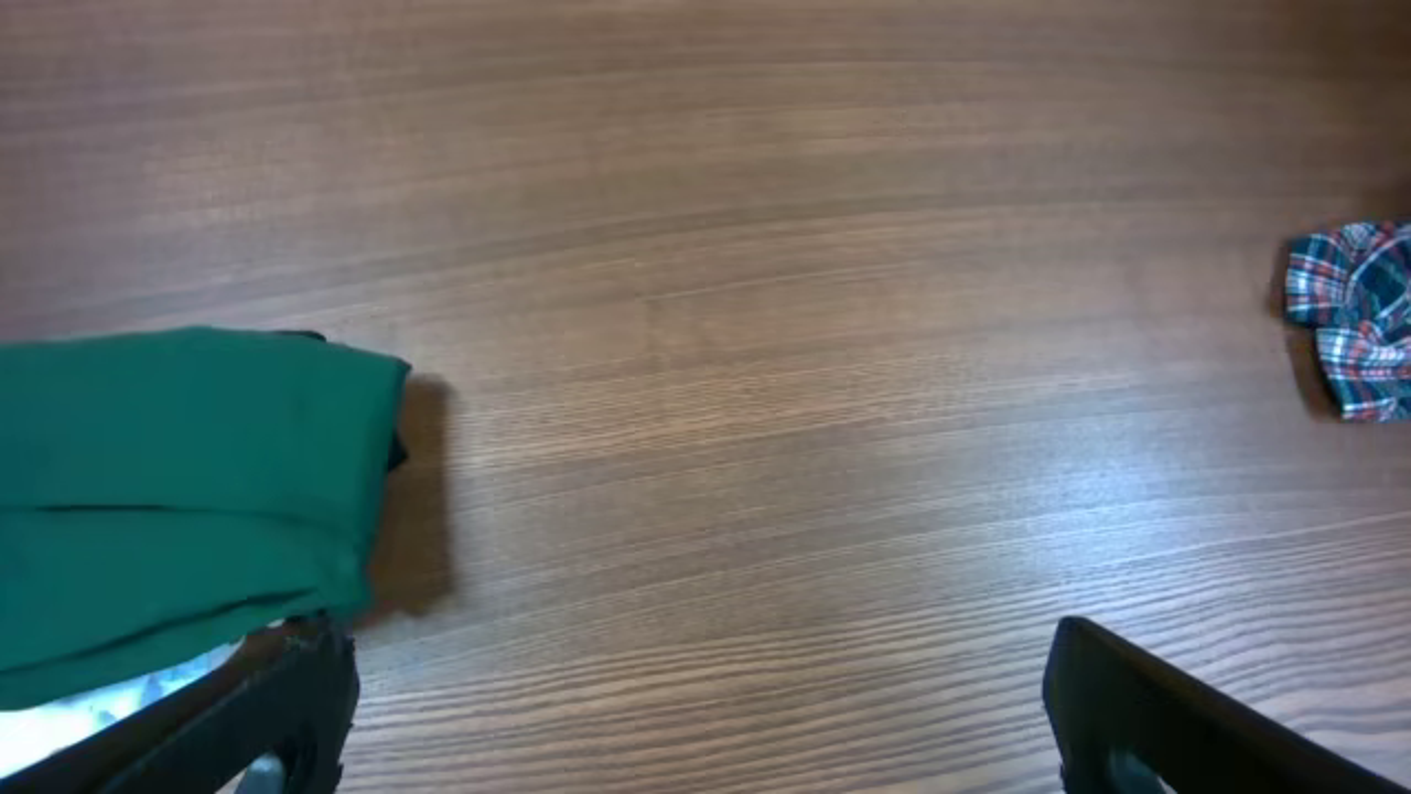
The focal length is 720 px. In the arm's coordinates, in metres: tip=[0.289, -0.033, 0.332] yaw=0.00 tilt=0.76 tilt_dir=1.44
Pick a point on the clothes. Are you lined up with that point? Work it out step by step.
Clothes: pixel (177, 497)
Where the gripper would land if lowered straight down: (631, 621)
Gap right in the picture ≈ -0.210 m
Gap up in the picture ≈ 0.052 m
Picture right, in the arm's axes = (cos(yaw), sin(yaw)) = (cos(0.00), sin(0.00)) = (1.000, 0.000)
Picture up, in the arm's axes = (-sin(yaw), cos(yaw)) = (0.000, 1.000)
Move = gap right × picture right + gap up × picture up = -0.210 × (1.000, 0.000) + 0.052 × (0.000, 1.000) = (-0.210, 0.052) m
Target = tip + move = (0.289, -0.033) + (-0.210, 0.052) = (0.079, 0.019) m
Length of the move = √((-0.210)² + 0.052²) = 0.216 m
Lined up (within 0.02 m)? 0.216 ≥ 0.02, so no
